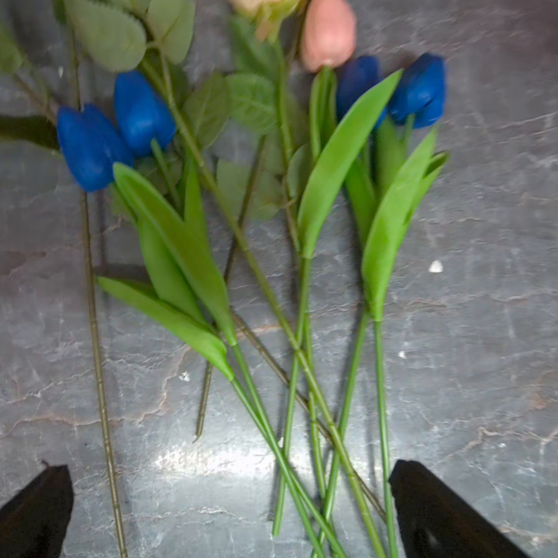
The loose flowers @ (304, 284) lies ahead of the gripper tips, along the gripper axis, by 5.4 in.
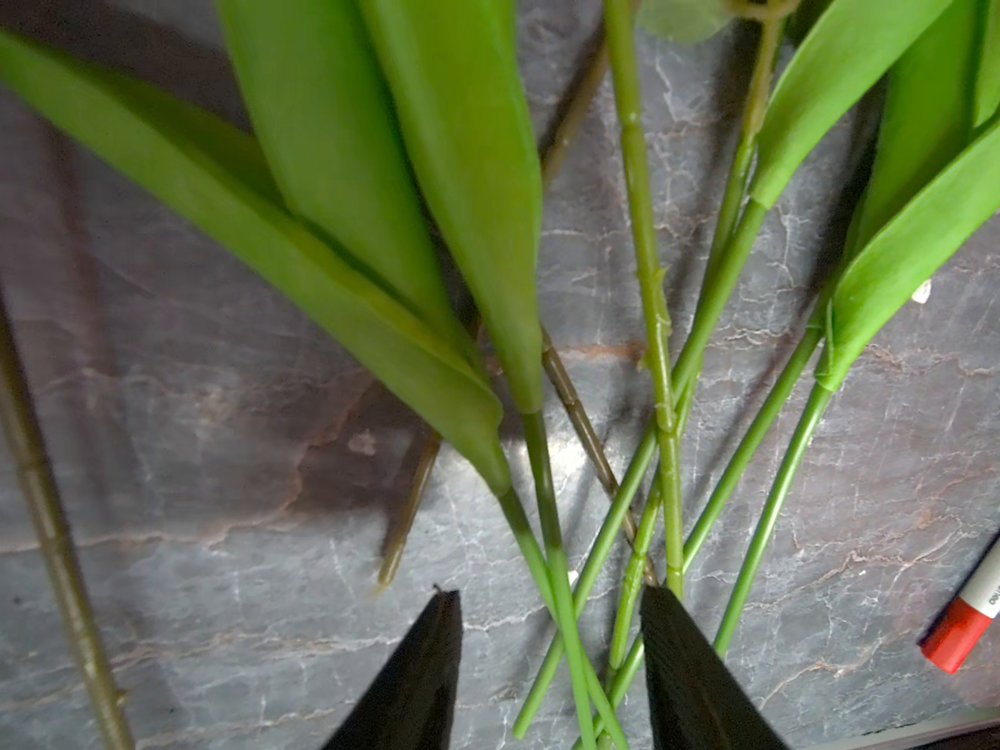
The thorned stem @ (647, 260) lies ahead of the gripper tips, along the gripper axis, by 1.1 in.
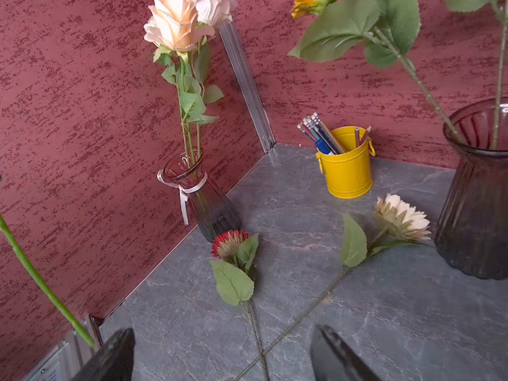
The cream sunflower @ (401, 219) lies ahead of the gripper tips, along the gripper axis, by 11.7 in.
